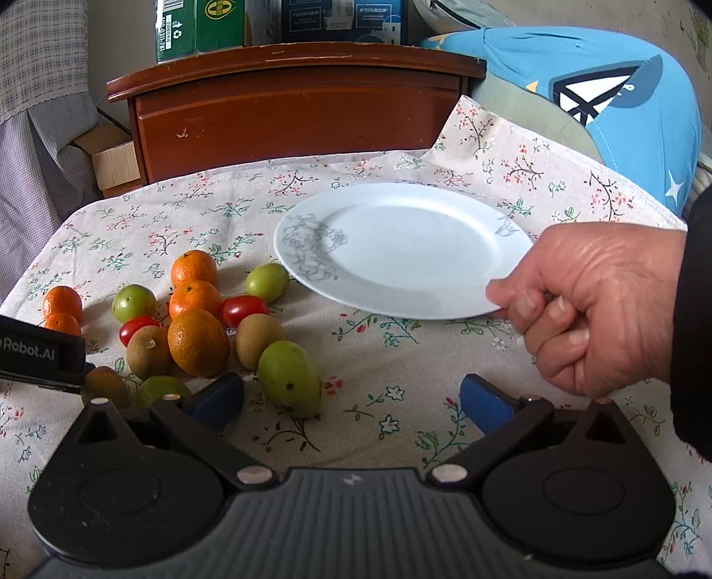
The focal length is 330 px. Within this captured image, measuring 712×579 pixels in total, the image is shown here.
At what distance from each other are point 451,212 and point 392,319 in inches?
5.74

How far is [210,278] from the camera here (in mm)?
205

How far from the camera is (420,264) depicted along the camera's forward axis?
23.2cm

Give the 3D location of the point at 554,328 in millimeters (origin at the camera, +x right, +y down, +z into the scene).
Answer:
(97, 14, 138)

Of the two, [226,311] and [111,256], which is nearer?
[226,311]

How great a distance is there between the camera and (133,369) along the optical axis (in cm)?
13.9

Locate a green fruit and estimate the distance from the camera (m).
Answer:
[289,378], 0.133 m

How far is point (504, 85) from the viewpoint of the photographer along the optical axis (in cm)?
32.1

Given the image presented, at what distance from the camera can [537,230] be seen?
0.291 m

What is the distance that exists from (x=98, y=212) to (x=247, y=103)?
0.781ft

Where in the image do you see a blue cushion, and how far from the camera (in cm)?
(600, 98), 19.2 cm

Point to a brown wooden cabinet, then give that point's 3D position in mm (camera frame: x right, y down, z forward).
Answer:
[289, 112], at (-77, -232, 358)

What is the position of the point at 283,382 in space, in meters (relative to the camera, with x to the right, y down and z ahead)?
(-0.028, 0.034, 0.133)

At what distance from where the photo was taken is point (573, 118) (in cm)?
23.1

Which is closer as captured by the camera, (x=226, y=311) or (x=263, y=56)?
(x=226, y=311)

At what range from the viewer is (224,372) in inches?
6.25

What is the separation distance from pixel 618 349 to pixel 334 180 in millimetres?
321

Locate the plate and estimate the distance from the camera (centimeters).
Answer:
(400, 249), 24.8 centimeters

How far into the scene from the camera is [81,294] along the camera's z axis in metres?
0.210

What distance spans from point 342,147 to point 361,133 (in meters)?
0.031
